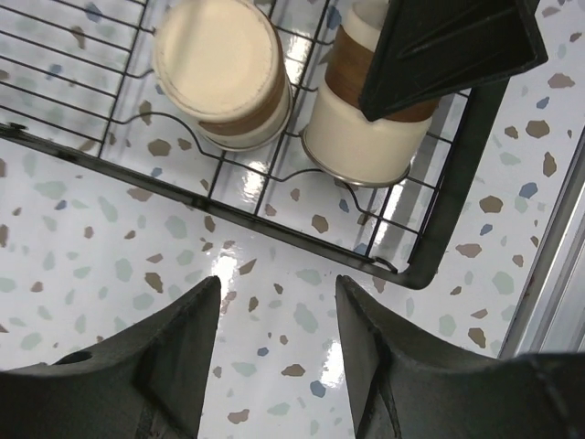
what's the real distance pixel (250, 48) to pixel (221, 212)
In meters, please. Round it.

Looks like 0.10 m.

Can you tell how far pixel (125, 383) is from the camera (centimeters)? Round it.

Depth: 6 cm.

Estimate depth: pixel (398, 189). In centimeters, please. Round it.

Around 29 cm.

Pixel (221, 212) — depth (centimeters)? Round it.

Its depth is about 23 cm.

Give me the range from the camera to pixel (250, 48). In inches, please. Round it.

Estimated at 7 in.

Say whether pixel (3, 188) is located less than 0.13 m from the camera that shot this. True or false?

false

